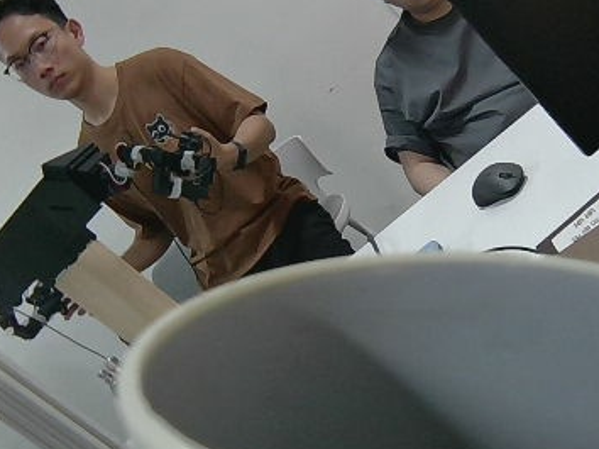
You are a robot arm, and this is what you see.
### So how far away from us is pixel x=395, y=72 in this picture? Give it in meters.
1.78 m.

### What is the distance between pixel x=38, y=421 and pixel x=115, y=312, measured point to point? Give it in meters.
0.76 m.

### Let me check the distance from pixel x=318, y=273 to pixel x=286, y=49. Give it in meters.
2.64 m.

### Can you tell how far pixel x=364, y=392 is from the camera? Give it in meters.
0.14 m.

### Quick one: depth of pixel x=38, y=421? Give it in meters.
0.94 m.

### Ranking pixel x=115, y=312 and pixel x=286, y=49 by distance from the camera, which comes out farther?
Pixel x=286, y=49.

